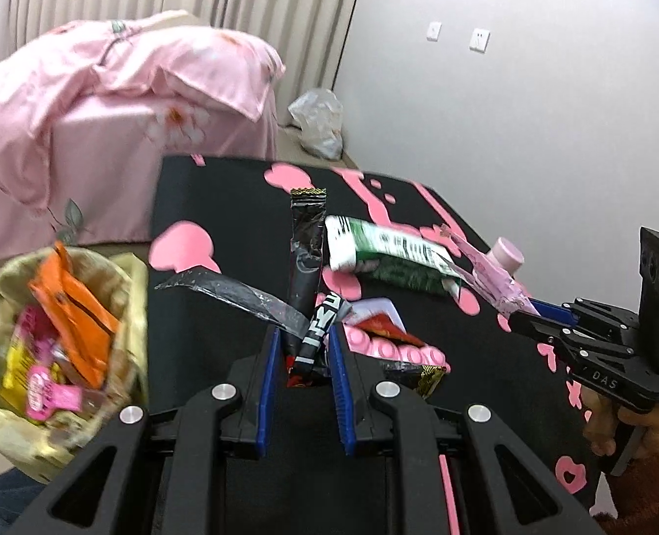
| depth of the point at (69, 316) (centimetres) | 17.0 |
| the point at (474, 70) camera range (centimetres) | 82.4 |
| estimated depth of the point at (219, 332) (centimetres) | 20.2 |
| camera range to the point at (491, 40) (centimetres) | 70.8 |
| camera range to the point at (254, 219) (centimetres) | 31.6 |
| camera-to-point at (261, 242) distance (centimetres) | 29.3 |
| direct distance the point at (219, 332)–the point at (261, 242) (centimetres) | 11.7 |
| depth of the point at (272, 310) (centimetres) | 12.4 |
